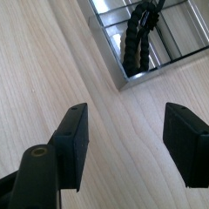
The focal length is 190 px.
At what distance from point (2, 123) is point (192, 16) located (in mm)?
212

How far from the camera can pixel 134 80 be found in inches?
6.43

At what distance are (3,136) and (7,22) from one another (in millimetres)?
98

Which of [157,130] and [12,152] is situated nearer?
[12,152]

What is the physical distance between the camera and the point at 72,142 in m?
0.070

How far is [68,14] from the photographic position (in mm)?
176

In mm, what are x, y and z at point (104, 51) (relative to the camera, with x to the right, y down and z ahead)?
(0, -48, 171)

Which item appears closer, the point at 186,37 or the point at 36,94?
the point at 36,94

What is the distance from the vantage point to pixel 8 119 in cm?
15.7

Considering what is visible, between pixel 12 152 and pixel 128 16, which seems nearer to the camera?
pixel 12 152

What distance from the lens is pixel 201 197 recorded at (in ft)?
0.574

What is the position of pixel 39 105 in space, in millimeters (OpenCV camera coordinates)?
(-55, 1, 162)

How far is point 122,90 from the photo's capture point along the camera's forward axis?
17.5 centimetres

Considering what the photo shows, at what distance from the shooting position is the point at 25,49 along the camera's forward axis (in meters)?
0.166

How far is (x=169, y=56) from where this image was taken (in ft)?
0.615

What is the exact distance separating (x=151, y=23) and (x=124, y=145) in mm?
110

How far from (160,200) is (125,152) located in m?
0.054
